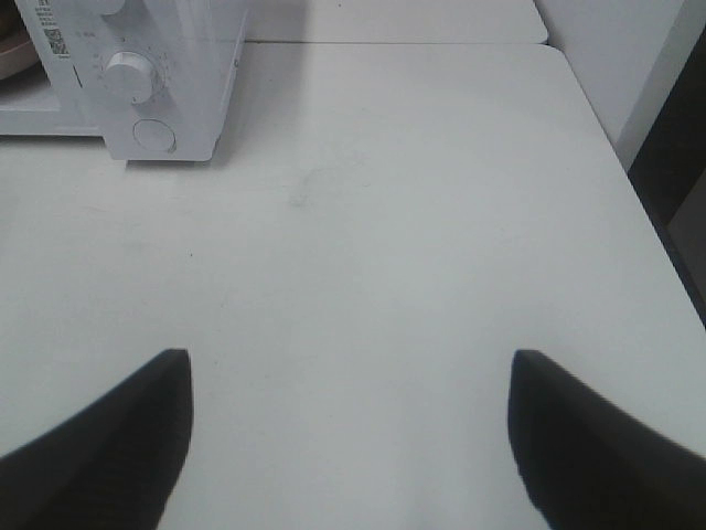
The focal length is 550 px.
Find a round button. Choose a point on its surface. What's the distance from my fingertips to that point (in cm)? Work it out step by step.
Where the fingertips would meet: pixel (354, 386), depth ≈ 12.0 cm
Round button: pixel (152, 135), depth ≈ 49.1 cm
Ahead = object depth - fingertip depth = 49.1 - 12.0 = 37.1 cm
Right of the fingertips ≈ -17.8 cm
Down from the fingertips ≈ -12.7 cm
Total distance = sqrt(ahead^2 + right^2 + down^2) = sqrt(37.1^2 + (-17.8)^2 + (-12.7)^2) = 43.1 cm
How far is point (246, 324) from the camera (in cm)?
41.3
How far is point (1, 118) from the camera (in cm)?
47.9
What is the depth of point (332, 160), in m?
0.54
